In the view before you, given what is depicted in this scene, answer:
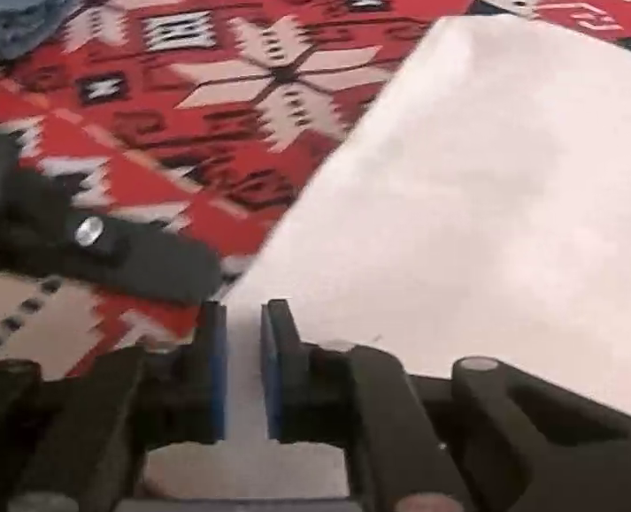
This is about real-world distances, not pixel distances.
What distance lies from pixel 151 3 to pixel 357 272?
9.29 inches

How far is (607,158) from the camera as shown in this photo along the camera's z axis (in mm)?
192

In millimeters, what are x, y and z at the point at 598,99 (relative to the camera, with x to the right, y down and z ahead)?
(97, -49, 204)

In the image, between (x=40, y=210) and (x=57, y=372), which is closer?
(x=40, y=210)

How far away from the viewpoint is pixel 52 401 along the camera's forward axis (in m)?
0.081

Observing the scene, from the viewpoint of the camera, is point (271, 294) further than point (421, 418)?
Yes

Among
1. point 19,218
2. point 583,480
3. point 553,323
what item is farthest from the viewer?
point 553,323

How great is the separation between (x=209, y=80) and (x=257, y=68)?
0.90 inches

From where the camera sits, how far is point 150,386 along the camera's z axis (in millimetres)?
92

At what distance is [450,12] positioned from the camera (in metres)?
0.318

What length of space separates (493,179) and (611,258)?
0.141ft

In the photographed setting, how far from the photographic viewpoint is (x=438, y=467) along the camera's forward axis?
67 millimetres

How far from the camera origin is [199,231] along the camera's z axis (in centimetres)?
23.8

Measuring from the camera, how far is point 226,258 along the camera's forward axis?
0.230 m

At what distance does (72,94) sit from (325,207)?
0.160m

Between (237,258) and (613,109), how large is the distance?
0.140m

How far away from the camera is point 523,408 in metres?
0.083

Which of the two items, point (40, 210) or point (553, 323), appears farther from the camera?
point (553, 323)

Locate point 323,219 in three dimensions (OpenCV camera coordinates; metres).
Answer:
(0.002, -0.010, 0.182)

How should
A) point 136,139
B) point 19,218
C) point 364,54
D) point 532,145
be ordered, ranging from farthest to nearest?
point 364,54, point 136,139, point 532,145, point 19,218

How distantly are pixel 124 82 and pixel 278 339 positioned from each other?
0.215 m

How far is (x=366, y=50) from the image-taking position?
300mm

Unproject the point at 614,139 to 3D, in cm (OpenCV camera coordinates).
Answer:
(9.8, -3.4, 19.6)
